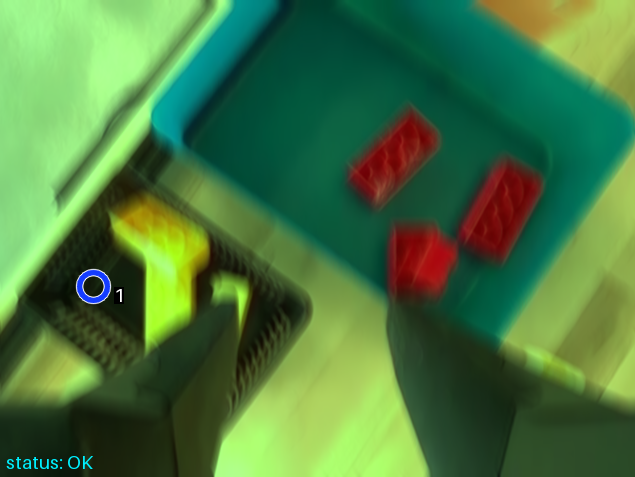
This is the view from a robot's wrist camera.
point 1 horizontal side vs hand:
left
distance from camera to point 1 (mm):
318
